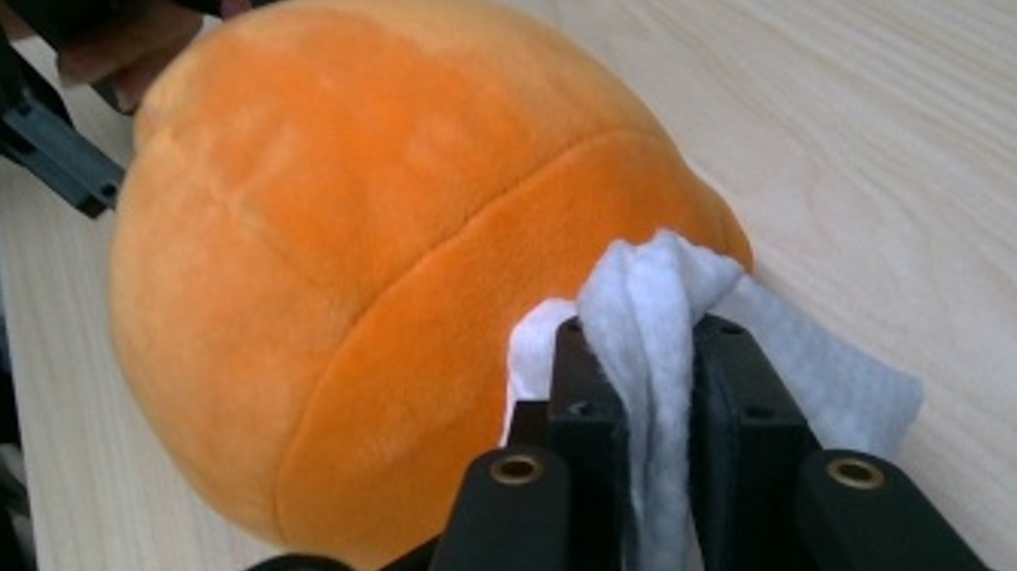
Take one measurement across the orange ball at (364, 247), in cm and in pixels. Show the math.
True size ~ 10.3 cm
Edge pixels: (154, 424), (589, 59)
Apparent size = sqrt((589 - 154)**2 + (424 - 59)**2) = 568 px
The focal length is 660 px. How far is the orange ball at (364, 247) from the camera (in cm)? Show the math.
Distance = focal length * true size / apparent size = 660 * 10.3 / 568 = 12.0 cm
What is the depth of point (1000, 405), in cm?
15.0
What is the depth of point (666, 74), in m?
0.234
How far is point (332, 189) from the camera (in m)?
0.110
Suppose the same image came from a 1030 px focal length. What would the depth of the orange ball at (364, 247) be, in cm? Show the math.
Distance = focal length * true size / apparent size = 1030 * 10.3 / 568 = 18.7 cm
